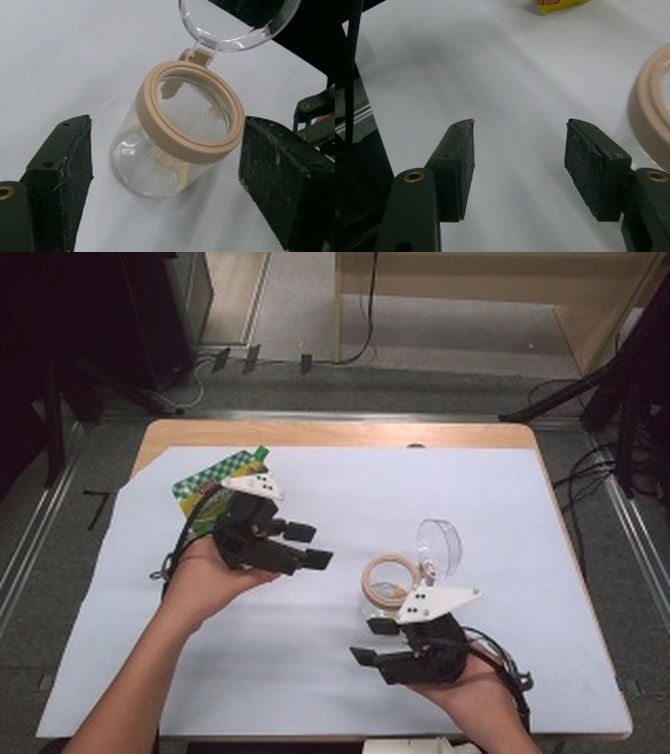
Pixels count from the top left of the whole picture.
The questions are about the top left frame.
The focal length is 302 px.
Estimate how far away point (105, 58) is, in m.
0.333
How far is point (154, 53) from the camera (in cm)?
36.6
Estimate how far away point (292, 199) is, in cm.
7.4
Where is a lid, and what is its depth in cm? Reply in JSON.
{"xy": [241, 3], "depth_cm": 21.4}
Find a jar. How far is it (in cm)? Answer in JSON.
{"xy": [176, 140], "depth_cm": 18.9}
